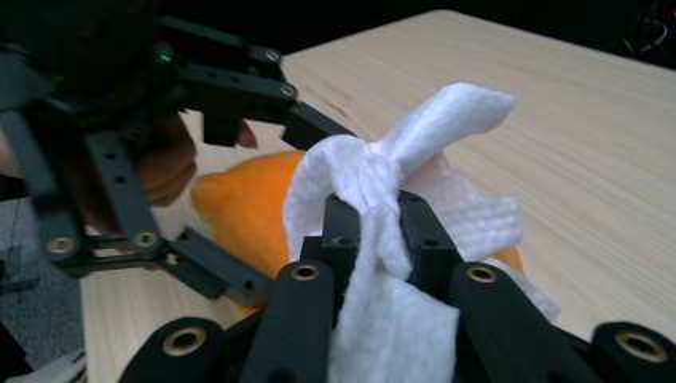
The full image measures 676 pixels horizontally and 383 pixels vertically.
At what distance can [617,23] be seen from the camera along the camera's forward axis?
1.28 metres

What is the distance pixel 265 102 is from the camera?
15.9cm

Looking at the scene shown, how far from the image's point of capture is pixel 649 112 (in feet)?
1.08

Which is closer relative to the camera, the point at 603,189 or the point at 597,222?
the point at 597,222

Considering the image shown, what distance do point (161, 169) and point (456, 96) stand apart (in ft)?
0.46

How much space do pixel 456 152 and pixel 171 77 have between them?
0.24 meters

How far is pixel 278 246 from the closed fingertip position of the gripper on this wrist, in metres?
0.03

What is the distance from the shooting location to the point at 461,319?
0.06 m

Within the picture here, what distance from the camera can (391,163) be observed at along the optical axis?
0.369 feet

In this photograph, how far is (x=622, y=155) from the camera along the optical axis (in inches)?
11.33

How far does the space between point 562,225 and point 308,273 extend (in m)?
0.23

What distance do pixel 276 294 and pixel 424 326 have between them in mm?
28

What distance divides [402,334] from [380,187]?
0.151ft

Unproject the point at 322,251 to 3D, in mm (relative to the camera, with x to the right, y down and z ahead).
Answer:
(-3, 13, 77)

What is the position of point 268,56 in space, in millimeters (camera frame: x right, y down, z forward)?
(-35, -69, 177)

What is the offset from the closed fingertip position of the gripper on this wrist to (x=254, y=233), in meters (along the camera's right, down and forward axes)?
(-0.038, 0.008, 0.009)

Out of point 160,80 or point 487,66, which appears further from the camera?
point 487,66

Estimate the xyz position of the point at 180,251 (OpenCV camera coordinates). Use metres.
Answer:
(-0.054, 0.021, 0.118)

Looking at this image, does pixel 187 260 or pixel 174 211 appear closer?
pixel 187 260

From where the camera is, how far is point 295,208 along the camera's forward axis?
111mm

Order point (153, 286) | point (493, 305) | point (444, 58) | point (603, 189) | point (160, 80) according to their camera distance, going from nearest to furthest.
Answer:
1. point (493, 305)
2. point (160, 80)
3. point (153, 286)
4. point (603, 189)
5. point (444, 58)

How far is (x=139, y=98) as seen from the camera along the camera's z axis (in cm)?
14.1

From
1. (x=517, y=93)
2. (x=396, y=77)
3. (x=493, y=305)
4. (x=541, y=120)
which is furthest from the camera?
(x=396, y=77)

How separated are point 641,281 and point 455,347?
215 millimetres

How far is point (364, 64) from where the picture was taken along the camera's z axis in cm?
46.3

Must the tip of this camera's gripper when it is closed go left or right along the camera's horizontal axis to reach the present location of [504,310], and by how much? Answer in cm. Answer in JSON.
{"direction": "right", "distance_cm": 2.0}

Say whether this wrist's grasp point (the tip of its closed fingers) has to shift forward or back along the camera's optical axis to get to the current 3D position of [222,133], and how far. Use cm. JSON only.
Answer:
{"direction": "forward", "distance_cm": 7.1}
